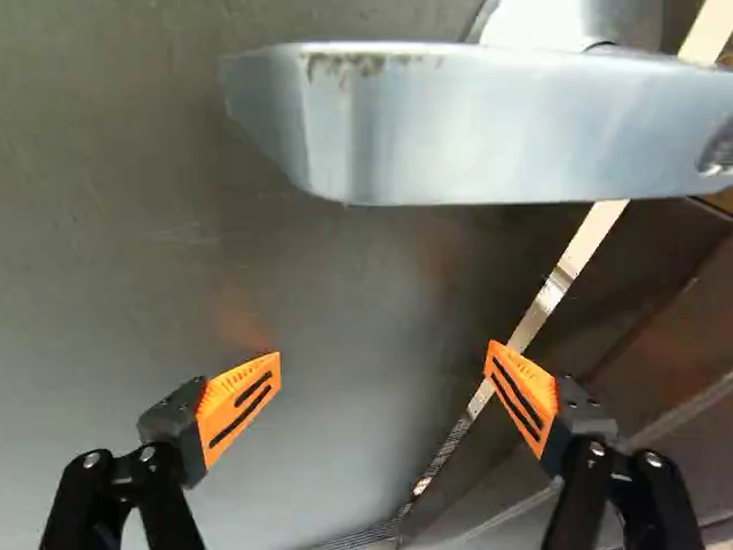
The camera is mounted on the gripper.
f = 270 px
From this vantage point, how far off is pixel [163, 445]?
~9.9 cm.
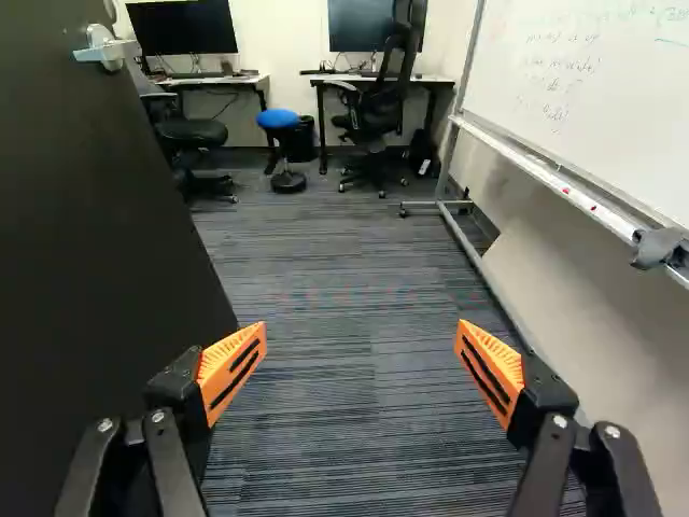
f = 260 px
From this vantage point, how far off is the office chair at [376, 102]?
~182.8 cm.
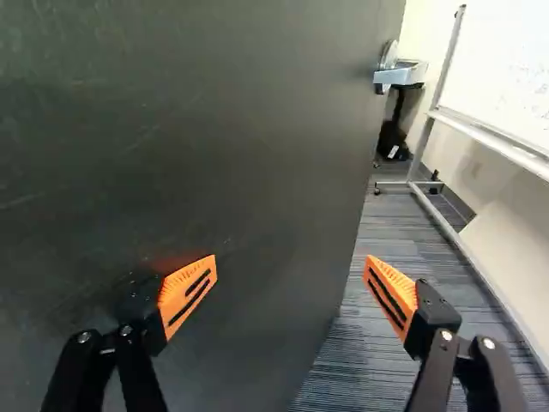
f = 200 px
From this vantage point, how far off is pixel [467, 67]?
~110.0 cm.
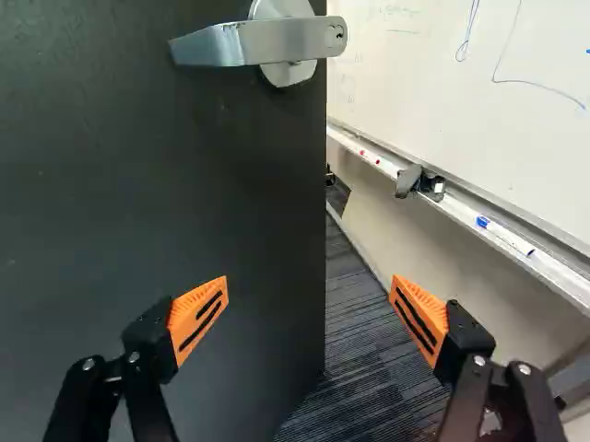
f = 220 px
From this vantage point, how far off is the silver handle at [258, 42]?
~14.7 cm.
